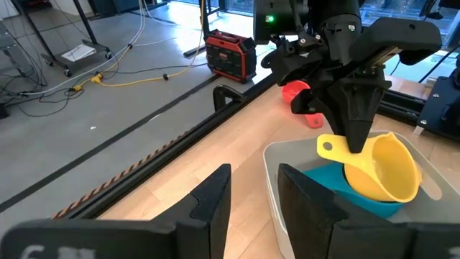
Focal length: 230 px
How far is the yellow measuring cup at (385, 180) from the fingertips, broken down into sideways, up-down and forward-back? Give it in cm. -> right 17.8 centimeters, down 9.7 centimeters, forward 15.1 centimeters
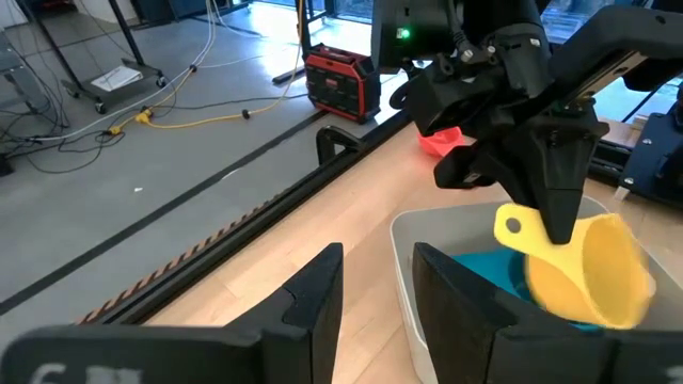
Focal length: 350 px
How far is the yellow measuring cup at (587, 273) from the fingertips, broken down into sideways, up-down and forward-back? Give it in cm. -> right 16.3 centimeters, down 8.1 centimeters, forward 11.6 centimeters
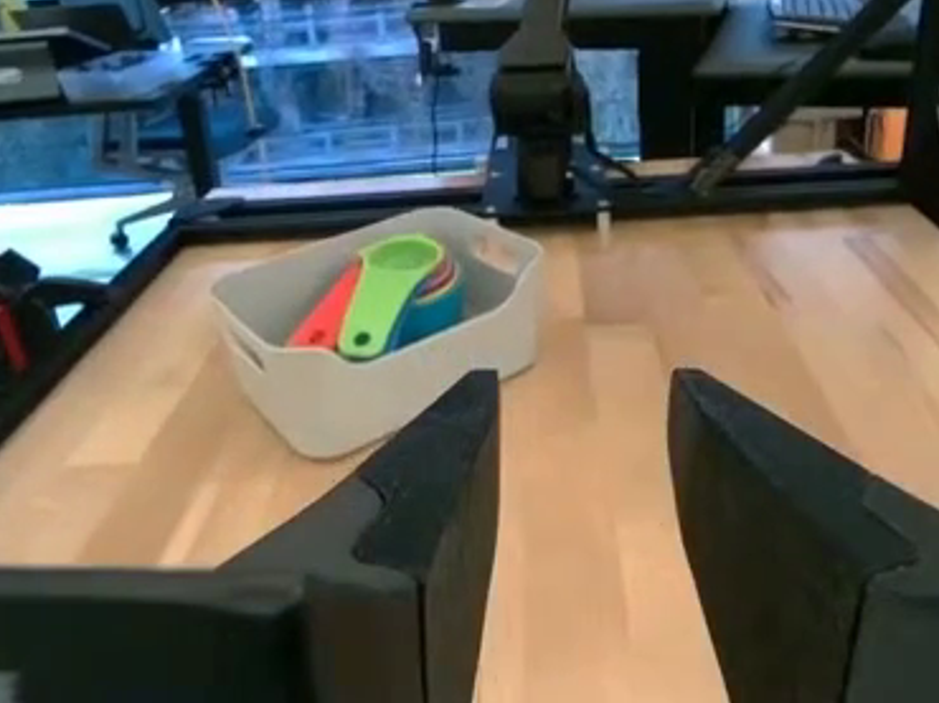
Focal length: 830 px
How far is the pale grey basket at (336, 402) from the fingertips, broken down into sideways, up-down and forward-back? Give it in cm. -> left 10.9 centimeters, down 18.4 centimeters, forward 32.0 centimeters
